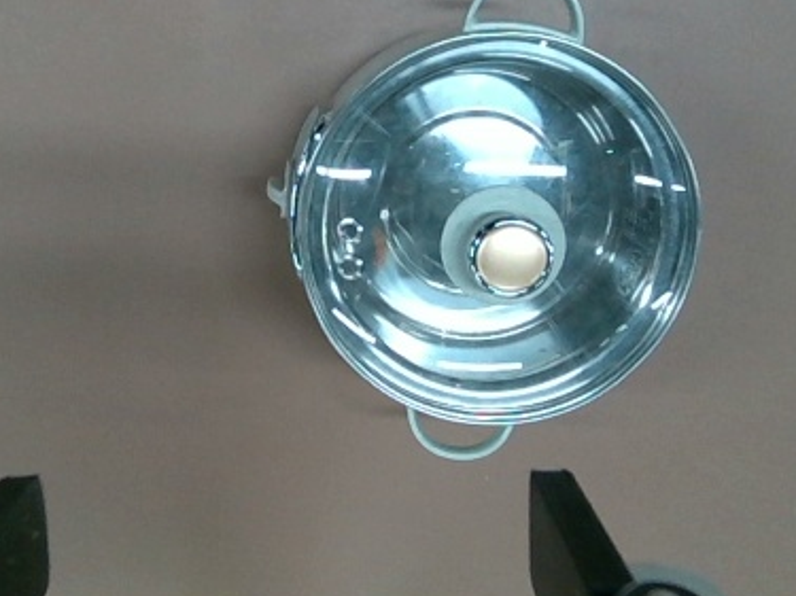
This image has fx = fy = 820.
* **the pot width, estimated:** 24 centimetres
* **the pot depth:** 46 centimetres
